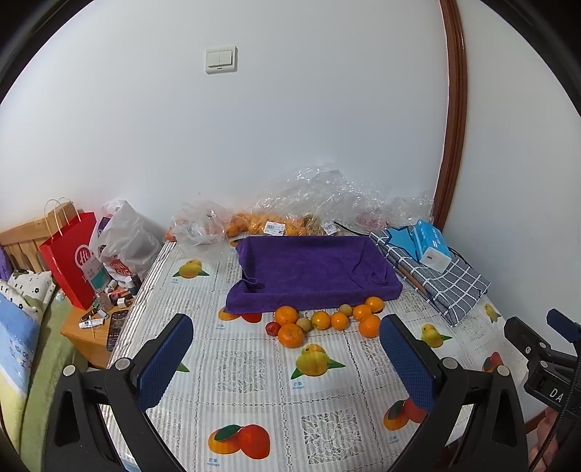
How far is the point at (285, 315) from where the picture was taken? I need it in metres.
0.37 m.
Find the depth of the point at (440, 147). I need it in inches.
25 in.
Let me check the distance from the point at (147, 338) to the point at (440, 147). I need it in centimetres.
104 cm.
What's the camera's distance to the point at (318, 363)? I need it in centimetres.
32 cm.
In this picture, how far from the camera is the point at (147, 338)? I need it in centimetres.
33 cm.
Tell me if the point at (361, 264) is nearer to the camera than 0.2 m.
Nope.
